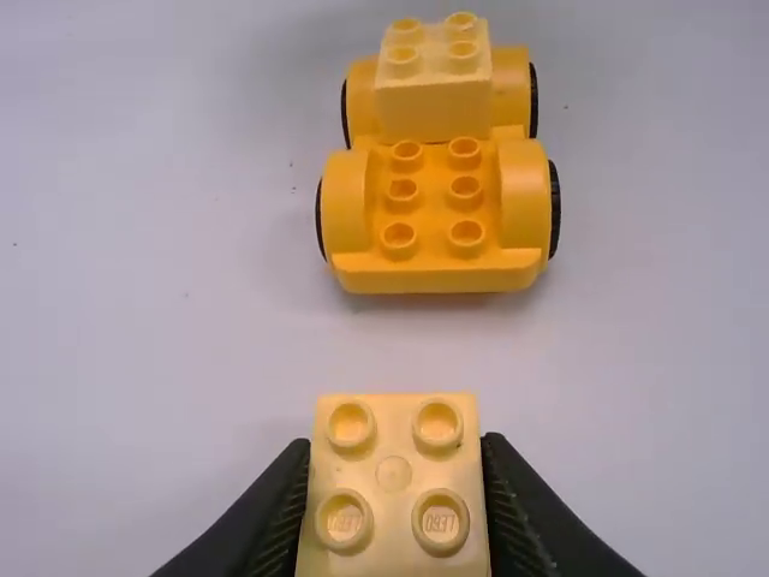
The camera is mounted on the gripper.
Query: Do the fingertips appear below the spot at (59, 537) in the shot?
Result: no
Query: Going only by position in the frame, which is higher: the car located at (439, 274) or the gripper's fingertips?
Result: the car located at (439, 274)
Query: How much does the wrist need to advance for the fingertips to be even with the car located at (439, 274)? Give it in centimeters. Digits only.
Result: 3.4
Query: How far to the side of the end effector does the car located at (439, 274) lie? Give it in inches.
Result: 0.4 to the right
